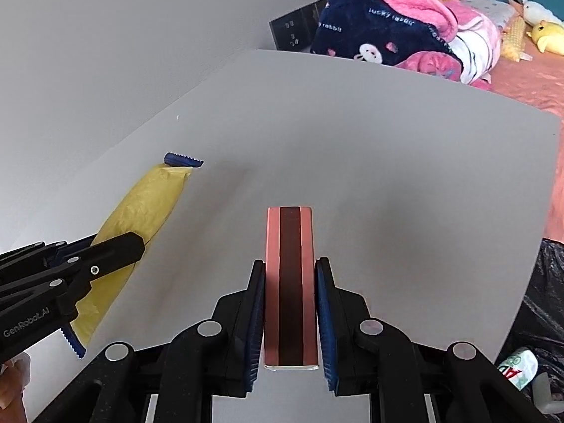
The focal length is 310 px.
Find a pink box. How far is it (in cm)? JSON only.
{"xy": [290, 283], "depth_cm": 10.7}
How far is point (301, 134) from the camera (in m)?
0.30
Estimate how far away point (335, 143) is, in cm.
27.6
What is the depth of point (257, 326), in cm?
8.6
